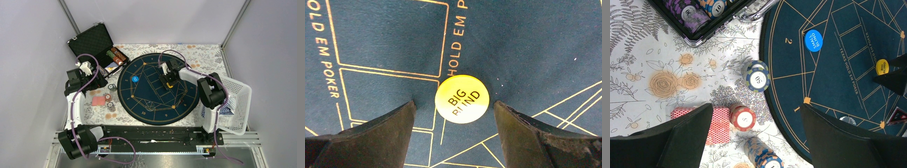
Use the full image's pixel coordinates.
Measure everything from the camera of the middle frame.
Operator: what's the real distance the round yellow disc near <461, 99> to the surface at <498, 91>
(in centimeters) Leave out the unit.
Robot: 3.5
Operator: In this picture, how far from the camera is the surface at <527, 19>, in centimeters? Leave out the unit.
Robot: 11.5
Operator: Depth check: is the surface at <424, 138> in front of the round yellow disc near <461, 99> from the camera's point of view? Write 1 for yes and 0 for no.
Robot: 0
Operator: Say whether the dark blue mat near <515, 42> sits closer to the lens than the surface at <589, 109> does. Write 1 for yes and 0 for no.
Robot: 1
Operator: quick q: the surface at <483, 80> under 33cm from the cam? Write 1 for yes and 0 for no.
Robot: 1
